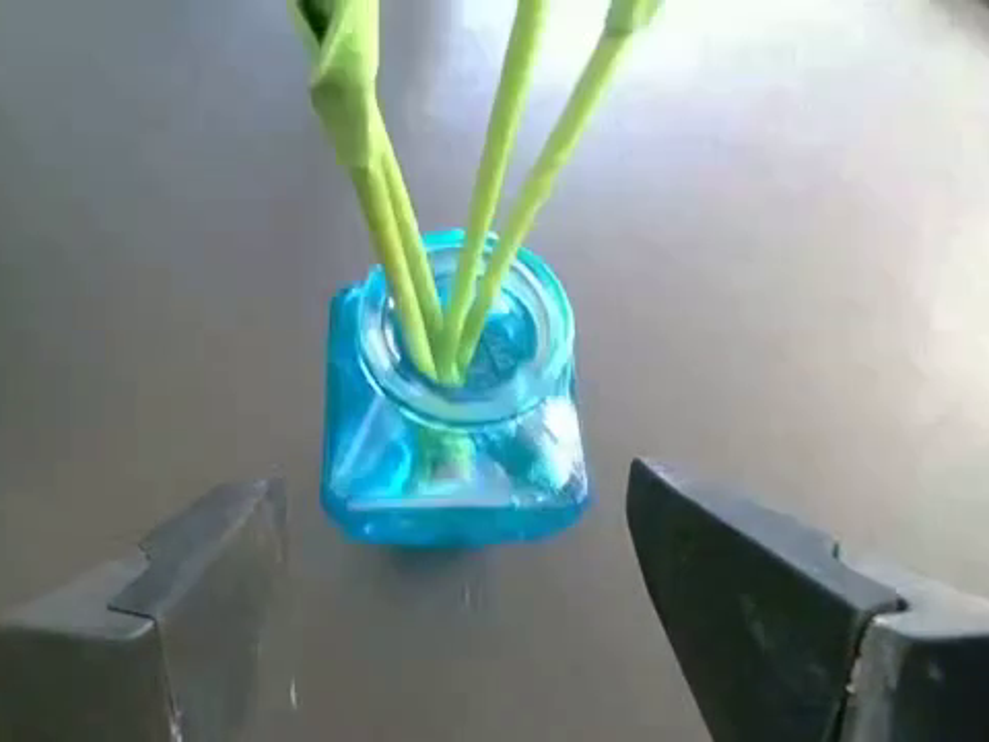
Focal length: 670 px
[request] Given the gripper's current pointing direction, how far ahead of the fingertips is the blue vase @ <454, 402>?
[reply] 1.3 in
